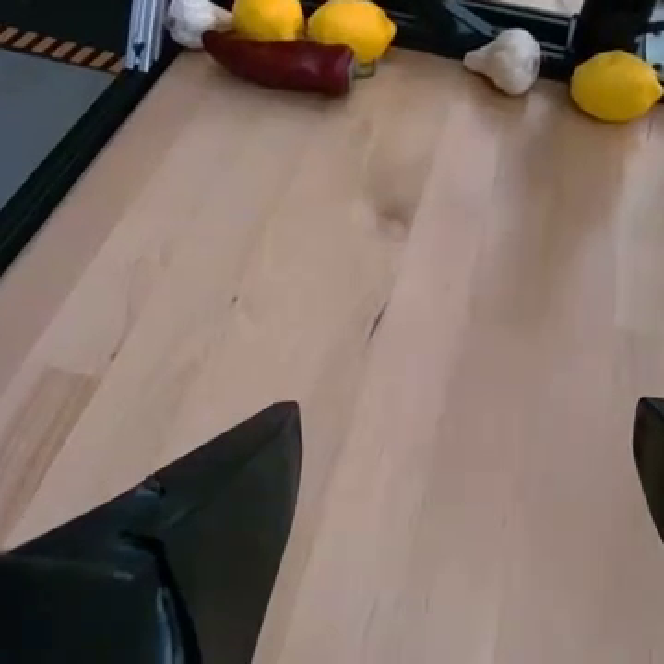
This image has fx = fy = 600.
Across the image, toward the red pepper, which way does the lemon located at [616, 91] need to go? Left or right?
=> left
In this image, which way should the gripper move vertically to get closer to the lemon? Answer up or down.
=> up
